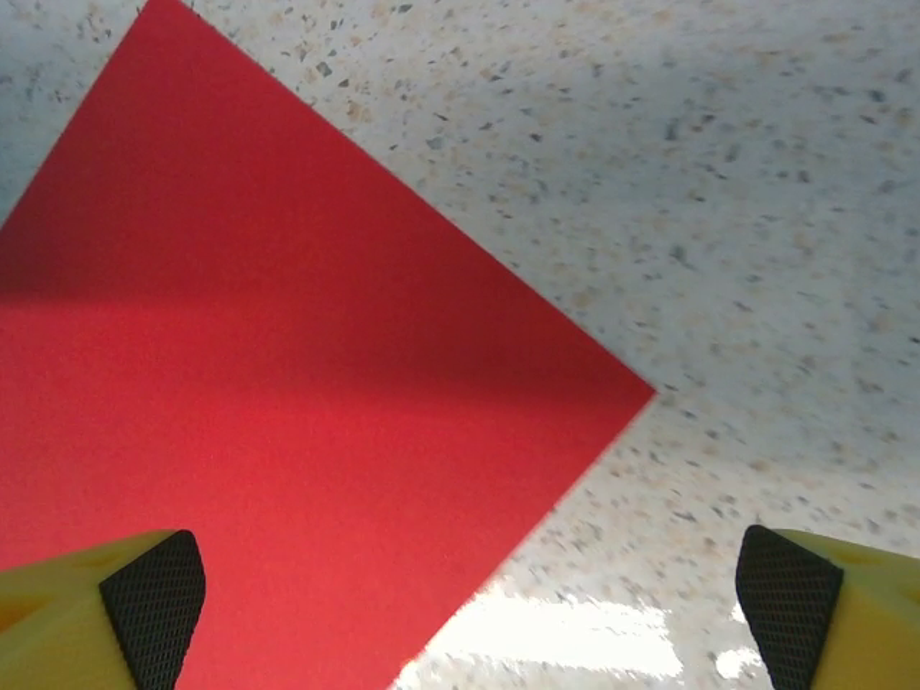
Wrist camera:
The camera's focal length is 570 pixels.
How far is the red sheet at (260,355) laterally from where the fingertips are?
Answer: From here, 61mm to the left.
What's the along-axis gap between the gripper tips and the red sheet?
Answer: Estimated 80mm.
